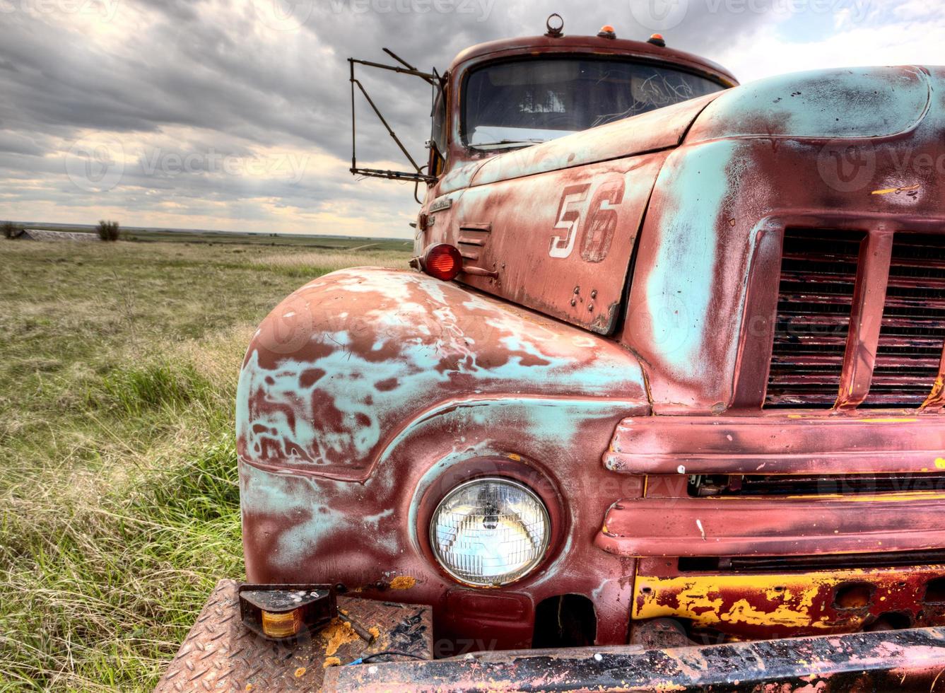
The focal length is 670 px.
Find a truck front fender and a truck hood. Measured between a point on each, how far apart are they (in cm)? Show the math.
Truck front fender: at (401, 367), depth ≈ 117.6 cm
Truck hood: at (734, 119), depth ≈ 122.3 cm
Gap across the image ≈ 75.2 cm
Depth gap = 122.3 − 117.6 = 4.7 cm
Straight-line distance = √(gap across the image² + depth gap²) = √(75.2² + 4.7²) = 75.3 cm
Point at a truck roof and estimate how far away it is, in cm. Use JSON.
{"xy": [591, 47], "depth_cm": 274.6}
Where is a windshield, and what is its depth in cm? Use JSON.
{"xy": [565, 97], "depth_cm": 264.1}
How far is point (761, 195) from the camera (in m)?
1.182
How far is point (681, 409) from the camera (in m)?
1.215
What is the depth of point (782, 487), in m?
1.225
